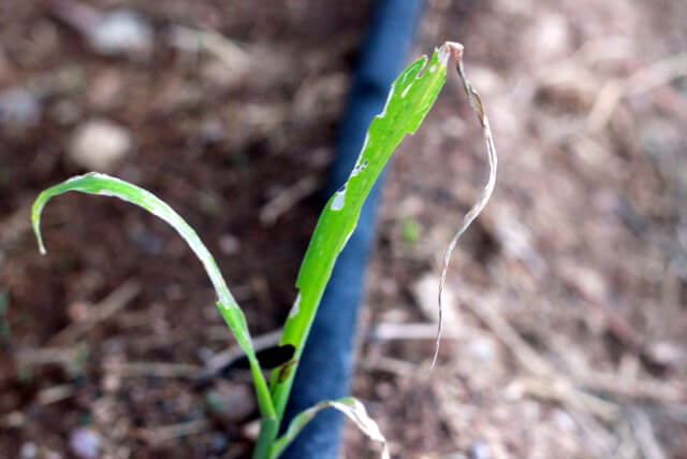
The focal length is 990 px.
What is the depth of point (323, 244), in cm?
24.2
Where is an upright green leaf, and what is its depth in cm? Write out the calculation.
Position in the image: (351, 201)
Endpoints: (277, 414), (435, 53)
Apparent span = sqrt((435 - 277)**2 + (414 - 53)**2) = 394 px
Real span ~ 9.3 cm
Depth = focal length * real span / apparent span = 990 * 9.3 / 394 = 23.4 cm
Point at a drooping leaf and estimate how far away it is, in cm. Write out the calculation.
Position in the image: (186, 232)
Endpoints: (74, 176), (272, 404)
Apparent span = sqrt((272 - 74)**2 + (404 - 176)**2) = 302 px
Real span ~ 7.2 cm
Depth = focal length * real span / apparent span = 990 * 7.2 / 302 = 23.6 cm
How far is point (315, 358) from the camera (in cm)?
30.3
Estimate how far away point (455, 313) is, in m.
0.35
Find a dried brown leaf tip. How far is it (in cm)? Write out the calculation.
Position in the image: (493, 165)
Endpoints: (432, 364), (461, 45)
Apparent span = sqrt((461 - 432)**2 + (364 - 45)**2) = 320 px
Real span ~ 7.1 cm
Depth = focal length * real span / apparent span = 990 * 7.1 / 320 = 22.0 cm
